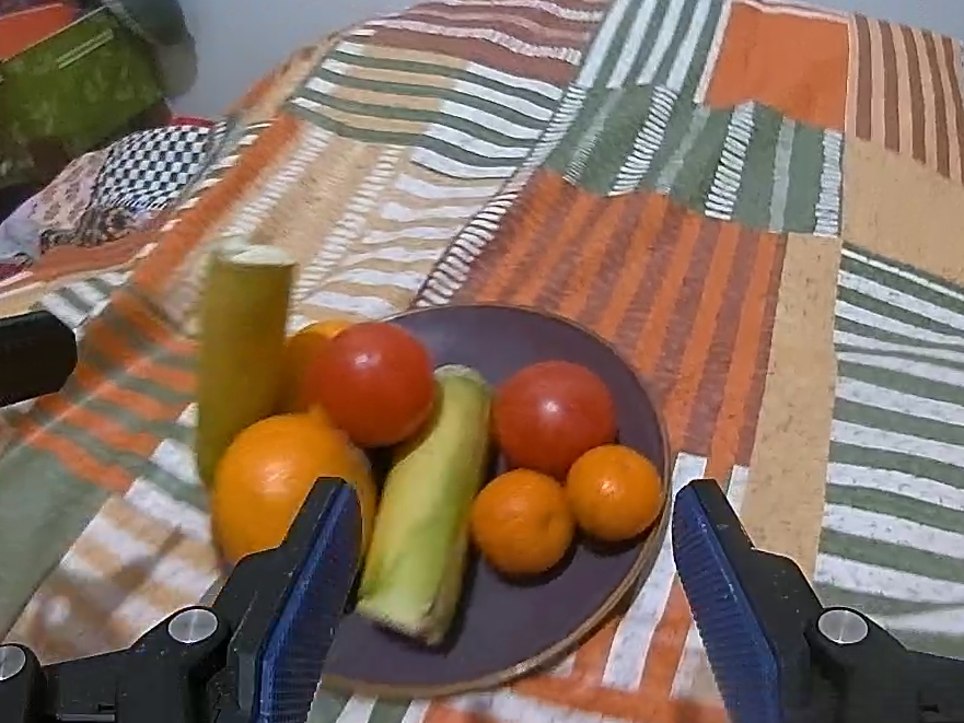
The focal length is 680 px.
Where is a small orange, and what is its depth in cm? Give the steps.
Pixel: (522, 526)
Edges: (505, 474), (538, 573)
Apparent size = sqrt((538 - 505)^2 + (573 - 474)^2) = 104 px
Physical size: about 3.8 cm
Distance from the camera = focal length * physical size / apparent size = 680 * 3.8 / 104 = 24.8 cm
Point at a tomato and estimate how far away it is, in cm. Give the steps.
Pixel: (553, 414)
Edges: (504, 453), (599, 379)
Apparent size = sqrt((599 - 504)^2 + (453 - 379)^2) = 120 px
Physical size: about 4.6 cm
Distance from the camera = focal length * physical size / apparent size = 680 * 4.6 / 120 = 26.1 cm
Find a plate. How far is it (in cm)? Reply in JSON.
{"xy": [510, 630], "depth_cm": 22.0}
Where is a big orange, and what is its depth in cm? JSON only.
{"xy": [273, 463], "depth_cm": 22.0}
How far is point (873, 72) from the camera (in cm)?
48.3
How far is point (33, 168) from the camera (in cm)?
120.0
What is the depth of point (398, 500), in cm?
23.7
